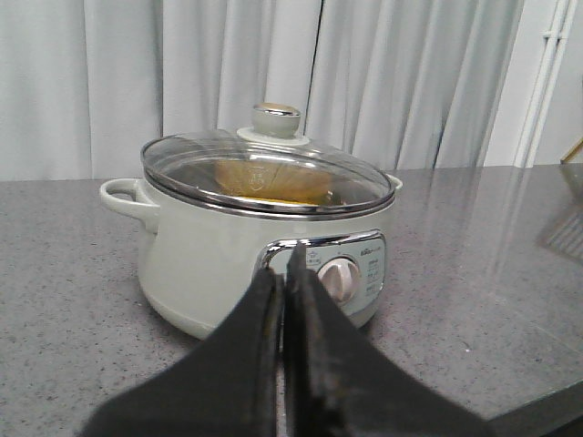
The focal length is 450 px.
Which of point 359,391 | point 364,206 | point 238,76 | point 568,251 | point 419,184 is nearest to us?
point 359,391

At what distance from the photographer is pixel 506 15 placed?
3.443 feet

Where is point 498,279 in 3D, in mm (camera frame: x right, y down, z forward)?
(259, 101, 564)

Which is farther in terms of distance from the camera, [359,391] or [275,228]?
[275,228]

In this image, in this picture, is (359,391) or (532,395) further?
(532,395)

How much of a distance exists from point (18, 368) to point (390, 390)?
0.370m

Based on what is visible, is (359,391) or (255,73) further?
(255,73)

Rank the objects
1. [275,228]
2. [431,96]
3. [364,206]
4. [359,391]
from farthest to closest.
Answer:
[431,96]
[364,206]
[275,228]
[359,391]

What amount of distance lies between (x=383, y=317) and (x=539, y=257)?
321 mm

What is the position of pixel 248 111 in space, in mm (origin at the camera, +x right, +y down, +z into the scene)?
(-85, -167, 861)

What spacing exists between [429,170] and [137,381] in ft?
2.891

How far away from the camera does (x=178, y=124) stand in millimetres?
799

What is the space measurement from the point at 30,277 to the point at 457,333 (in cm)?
43.5

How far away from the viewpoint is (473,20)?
3.305 feet

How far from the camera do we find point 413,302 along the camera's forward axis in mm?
489

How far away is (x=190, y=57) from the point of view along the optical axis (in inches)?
30.27

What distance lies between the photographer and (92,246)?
0.539 metres

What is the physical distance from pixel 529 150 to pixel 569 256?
24.98 inches

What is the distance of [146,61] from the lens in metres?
0.742

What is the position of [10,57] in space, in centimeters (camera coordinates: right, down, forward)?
(-41.5, -20.7, 66.3)

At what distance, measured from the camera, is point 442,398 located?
0.063 m

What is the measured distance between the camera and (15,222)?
58.0 centimetres

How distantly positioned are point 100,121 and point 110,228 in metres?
0.240
